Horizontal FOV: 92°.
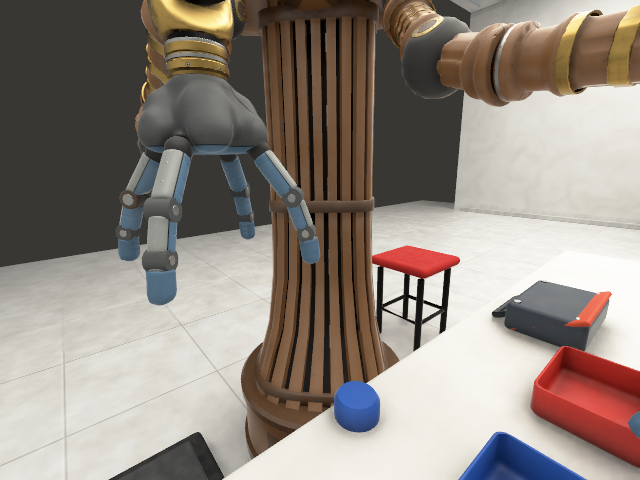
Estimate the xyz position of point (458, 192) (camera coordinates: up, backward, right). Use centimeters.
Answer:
(97.6, -633.0, 284.6)

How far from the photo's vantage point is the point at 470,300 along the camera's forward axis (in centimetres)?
227.7

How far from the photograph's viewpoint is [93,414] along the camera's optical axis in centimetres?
129.8

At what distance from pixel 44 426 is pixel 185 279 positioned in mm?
1628

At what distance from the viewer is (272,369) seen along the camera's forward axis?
1.040 metres

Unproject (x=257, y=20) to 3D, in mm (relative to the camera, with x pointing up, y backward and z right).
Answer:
(709, -994, -202)

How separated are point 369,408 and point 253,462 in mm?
117

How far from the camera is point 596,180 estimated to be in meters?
4.662

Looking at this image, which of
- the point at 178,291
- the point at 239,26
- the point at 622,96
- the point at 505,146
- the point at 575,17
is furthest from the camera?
the point at 505,146

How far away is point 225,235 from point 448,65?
14.510 feet

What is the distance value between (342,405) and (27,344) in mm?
2366

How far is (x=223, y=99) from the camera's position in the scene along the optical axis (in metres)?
0.285

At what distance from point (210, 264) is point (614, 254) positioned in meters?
4.284

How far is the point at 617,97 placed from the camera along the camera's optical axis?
170.99 inches

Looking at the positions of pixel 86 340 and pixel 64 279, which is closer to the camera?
pixel 86 340

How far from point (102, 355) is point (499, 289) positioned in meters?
2.753

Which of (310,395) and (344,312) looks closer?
(310,395)

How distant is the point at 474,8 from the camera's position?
544.0 centimetres

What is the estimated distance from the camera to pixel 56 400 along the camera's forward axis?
4.530 feet

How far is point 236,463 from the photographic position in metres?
1.072

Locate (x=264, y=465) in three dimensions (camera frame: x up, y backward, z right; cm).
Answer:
(-19.9, -27.2, -4.9)

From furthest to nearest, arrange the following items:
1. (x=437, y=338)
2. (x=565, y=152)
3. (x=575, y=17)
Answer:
(x=565, y=152)
(x=437, y=338)
(x=575, y=17)

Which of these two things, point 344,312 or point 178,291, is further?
point 178,291
